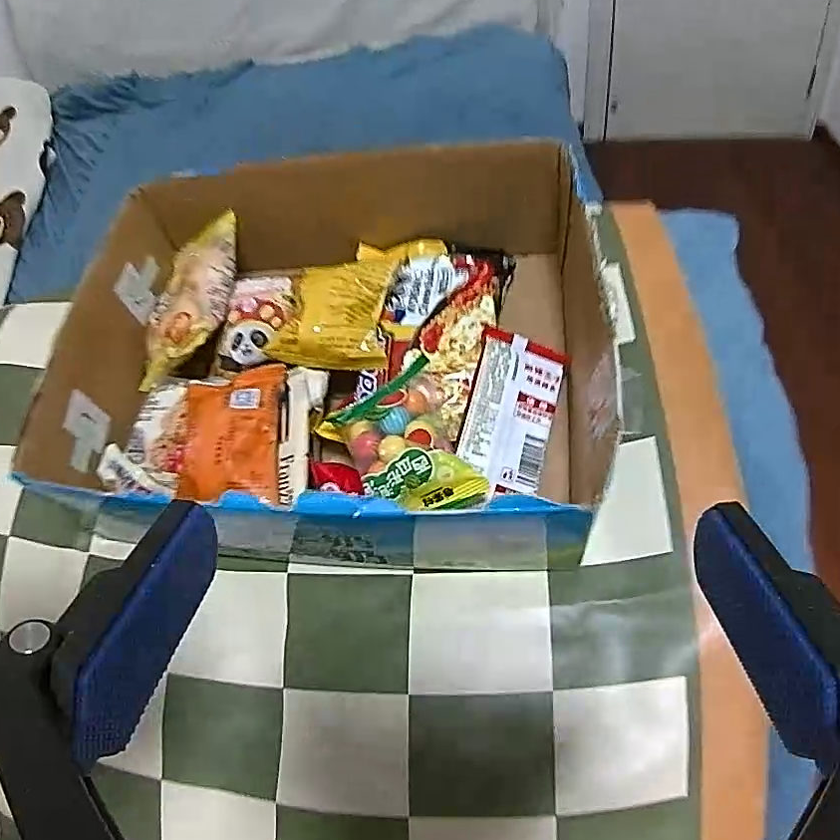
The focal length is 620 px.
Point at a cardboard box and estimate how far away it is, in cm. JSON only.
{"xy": [482, 195], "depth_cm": 41.3}
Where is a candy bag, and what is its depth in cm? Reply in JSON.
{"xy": [188, 312], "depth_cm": 37.7}
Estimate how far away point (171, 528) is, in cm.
9.4
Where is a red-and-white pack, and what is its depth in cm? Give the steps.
Position in the image: (509, 407)
Endpoints: (470, 403), (551, 422)
Apparent size = sqrt((551 - 470)^2 + (422 - 403)^2) = 83 px
Real size ≈ 5.0 cm
Distance from the camera = focal length * real size / apparent size = 620 * 5.0 / 83 = 37.3 cm
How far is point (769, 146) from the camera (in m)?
1.848
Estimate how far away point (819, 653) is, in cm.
6.5
